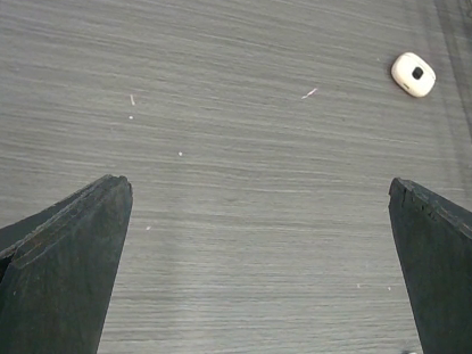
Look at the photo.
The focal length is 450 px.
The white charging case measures 5.3 cm across.
